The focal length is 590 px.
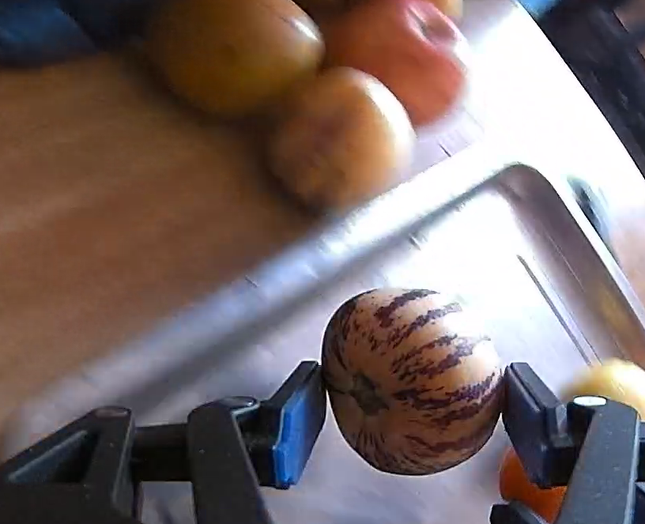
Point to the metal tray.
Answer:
(536, 209)

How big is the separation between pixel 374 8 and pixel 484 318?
0.14 meters

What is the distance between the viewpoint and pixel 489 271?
26.8cm

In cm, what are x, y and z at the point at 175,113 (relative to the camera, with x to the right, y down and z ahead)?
(-5.8, -5.6, 21.7)

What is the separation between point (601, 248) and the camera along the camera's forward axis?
299 millimetres

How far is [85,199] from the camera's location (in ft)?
0.61

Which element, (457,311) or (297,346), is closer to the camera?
(457,311)

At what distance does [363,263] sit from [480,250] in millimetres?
72

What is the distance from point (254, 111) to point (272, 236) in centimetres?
4.7

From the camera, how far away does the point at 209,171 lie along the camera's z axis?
215 mm

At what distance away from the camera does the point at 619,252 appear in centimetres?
33.3

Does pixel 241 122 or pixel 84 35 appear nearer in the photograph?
pixel 84 35

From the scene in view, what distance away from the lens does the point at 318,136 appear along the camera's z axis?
198 millimetres

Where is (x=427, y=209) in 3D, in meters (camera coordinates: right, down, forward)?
(0.045, -0.023, 0.247)

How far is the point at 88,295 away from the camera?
0.17 metres

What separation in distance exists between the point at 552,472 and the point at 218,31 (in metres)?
0.17

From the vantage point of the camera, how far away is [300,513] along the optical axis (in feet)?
0.59

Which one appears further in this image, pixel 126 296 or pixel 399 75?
pixel 399 75
